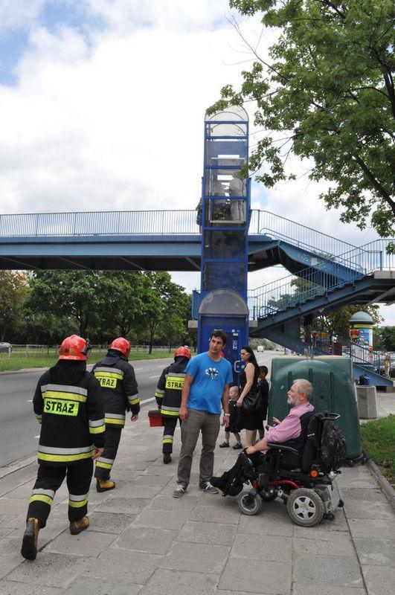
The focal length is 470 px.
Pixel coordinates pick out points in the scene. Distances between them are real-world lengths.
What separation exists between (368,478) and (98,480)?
3344 millimetres

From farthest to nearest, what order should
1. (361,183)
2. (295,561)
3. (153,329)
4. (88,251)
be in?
(153,329) → (88,251) → (361,183) → (295,561)

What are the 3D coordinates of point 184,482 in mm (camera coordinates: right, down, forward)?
(-140, 2052, 5215)

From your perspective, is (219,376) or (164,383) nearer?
(219,376)

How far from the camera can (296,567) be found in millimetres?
3480

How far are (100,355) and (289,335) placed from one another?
1069 inches

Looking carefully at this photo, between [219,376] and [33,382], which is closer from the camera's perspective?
[219,376]

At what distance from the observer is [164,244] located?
2011 cm

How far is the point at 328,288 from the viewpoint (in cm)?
1855

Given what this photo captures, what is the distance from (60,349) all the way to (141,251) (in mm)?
16743

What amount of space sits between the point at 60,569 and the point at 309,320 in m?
19.7

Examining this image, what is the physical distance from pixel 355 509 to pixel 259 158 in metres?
6.71

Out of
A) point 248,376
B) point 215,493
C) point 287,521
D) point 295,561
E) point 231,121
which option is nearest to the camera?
point 295,561

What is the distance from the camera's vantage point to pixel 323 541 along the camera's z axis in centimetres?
395

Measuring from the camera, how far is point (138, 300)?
3834cm

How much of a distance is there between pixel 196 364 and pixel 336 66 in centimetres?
426

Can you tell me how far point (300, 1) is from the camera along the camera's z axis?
7.46 meters

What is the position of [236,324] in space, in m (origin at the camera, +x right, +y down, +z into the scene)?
(1.18, 0.83, 14.38)

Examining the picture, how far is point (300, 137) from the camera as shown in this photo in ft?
26.9

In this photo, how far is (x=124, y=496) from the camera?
5.15 metres

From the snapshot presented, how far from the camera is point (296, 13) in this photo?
302 inches

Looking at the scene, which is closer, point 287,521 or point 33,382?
point 287,521

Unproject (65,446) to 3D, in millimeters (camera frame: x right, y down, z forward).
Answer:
(-1079, 1222, 3848)
